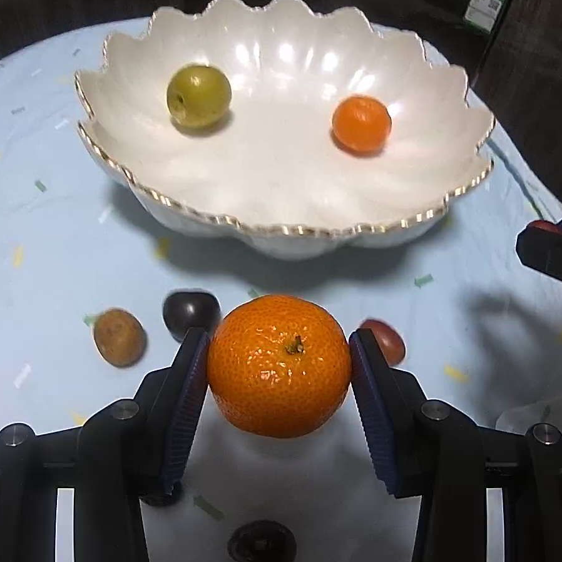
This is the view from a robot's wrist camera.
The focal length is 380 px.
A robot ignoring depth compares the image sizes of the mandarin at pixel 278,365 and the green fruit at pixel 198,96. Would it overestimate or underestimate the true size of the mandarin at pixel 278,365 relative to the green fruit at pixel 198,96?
overestimate
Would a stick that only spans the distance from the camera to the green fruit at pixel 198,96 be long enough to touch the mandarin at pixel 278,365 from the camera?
yes
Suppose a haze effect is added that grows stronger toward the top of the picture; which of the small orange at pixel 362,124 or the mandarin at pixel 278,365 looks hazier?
the small orange
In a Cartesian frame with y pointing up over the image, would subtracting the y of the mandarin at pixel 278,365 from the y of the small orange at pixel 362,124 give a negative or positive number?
positive
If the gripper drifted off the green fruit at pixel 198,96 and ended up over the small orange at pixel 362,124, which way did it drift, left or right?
right
